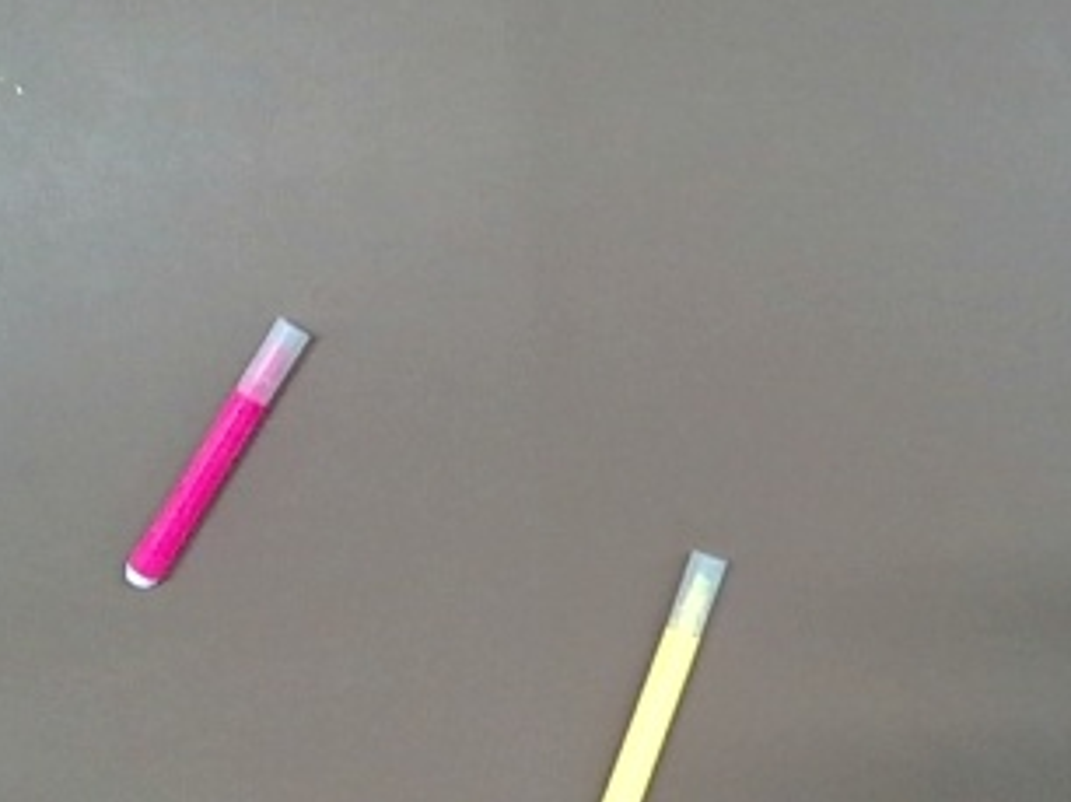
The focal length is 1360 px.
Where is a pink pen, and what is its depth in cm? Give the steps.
Position in the image: (239, 422)
Edges: (136, 587), (296, 328)
Size in pixels = sqrt((296 - 136)**2 + (587 - 328)**2) = 304 px
Actual size ~ 13.5 cm
Depth = focal length * actual size / size in pixels = 1360 * 13.5 / 304 = 60.4 cm
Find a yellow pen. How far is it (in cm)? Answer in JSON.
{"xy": [705, 569], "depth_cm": 58.6}
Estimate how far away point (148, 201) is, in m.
0.576
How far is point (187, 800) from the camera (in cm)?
62.1
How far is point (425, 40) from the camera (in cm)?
55.8
